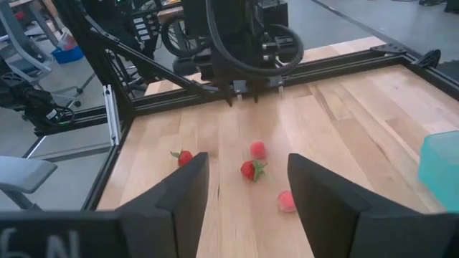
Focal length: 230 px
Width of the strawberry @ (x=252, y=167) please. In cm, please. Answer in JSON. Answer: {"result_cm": 4.0}
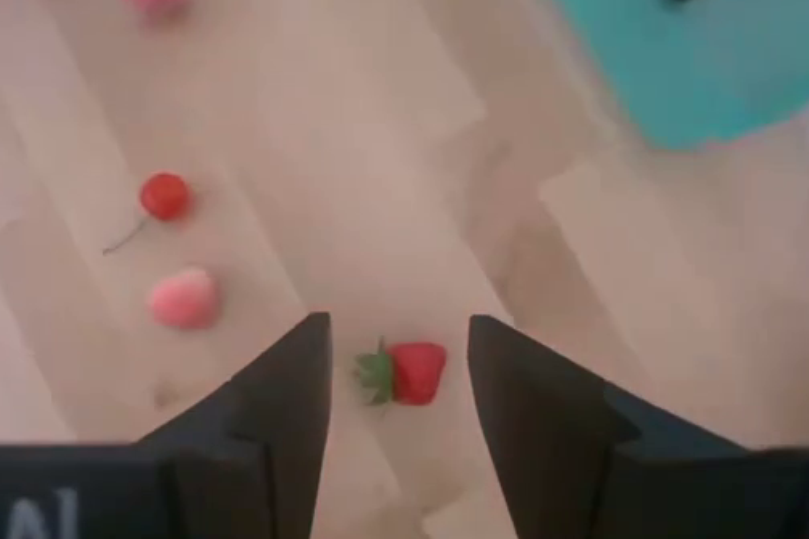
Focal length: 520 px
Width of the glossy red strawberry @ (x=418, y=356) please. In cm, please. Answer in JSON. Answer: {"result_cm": 2.3}
